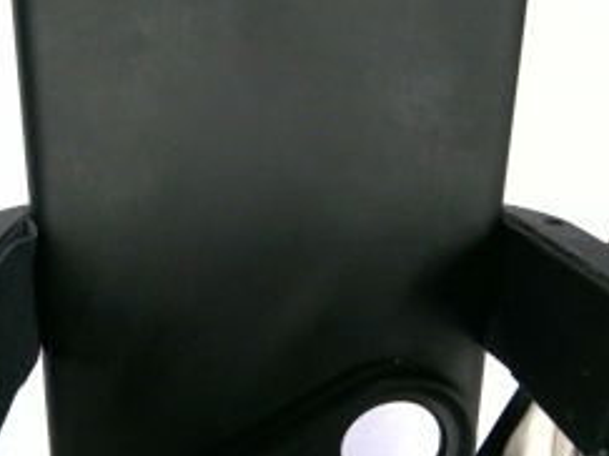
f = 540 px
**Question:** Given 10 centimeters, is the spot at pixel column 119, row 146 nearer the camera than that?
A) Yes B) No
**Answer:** A

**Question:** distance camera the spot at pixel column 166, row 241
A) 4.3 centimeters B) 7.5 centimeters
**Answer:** B

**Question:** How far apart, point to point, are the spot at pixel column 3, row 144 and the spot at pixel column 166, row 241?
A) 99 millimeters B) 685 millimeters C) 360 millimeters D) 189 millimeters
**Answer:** A

